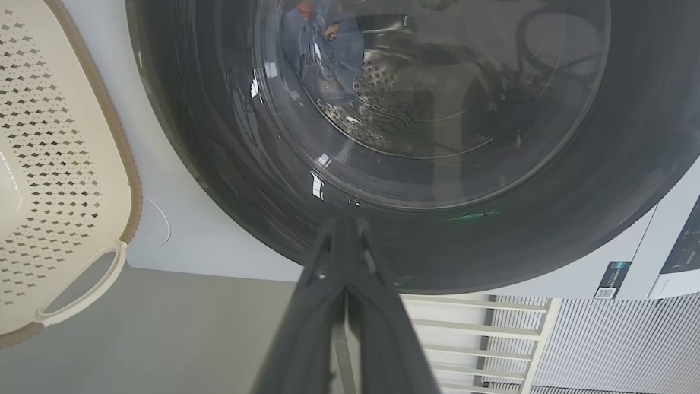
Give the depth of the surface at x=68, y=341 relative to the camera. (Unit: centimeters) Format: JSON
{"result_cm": 49.0}
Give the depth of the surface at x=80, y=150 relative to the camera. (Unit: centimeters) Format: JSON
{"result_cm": 40.3}
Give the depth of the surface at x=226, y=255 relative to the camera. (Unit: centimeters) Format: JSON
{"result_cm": 50.5}
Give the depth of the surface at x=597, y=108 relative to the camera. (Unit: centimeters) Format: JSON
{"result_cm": 28.6}
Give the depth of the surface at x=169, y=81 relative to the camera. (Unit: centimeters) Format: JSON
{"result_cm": 31.4}
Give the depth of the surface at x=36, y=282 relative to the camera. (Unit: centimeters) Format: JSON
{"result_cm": 35.8}
